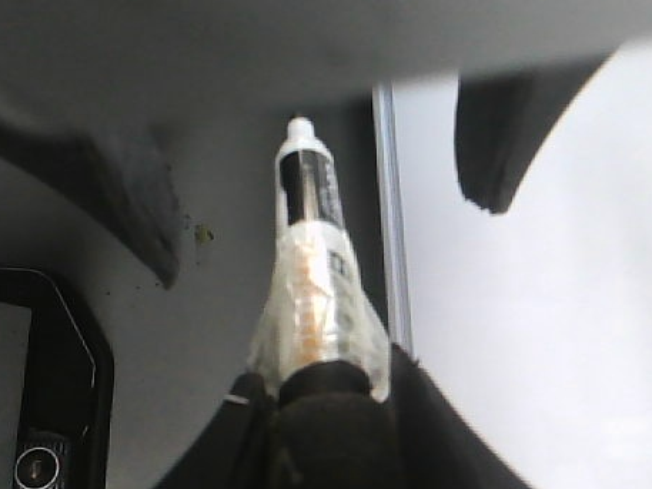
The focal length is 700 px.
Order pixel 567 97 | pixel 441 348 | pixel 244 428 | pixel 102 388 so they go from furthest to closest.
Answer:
pixel 102 388 → pixel 441 348 → pixel 567 97 → pixel 244 428

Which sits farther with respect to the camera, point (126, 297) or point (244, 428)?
point (126, 297)

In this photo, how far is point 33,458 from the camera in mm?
819

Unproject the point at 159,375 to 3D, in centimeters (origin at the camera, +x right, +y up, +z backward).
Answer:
(-24.5, -19.2, -103.4)

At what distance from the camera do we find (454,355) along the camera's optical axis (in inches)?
16.81

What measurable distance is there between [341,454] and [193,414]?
0.986 metres

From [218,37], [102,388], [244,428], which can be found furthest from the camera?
[102,388]

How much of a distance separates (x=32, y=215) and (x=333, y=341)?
3.441ft

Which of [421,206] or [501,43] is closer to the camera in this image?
[501,43]

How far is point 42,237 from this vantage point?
1056mm

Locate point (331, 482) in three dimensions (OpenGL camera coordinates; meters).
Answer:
(0.001, -0.028, -0.083)

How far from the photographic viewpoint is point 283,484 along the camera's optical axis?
83 millimetres

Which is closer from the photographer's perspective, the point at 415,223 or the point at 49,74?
the point at 49,74

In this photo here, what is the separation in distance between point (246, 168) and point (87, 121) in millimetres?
1105

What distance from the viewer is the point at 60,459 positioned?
2.768 ft

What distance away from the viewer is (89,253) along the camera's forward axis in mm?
1067

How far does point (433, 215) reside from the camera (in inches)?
17.54

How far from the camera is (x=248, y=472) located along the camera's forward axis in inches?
3.36

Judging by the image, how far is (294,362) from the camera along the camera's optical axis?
0.110m

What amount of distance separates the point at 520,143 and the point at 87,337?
2.996 feet

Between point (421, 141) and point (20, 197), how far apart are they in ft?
2.623

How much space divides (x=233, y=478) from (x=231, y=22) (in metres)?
0.051

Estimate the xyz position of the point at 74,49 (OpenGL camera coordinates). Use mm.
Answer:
(-23, 18, -65)
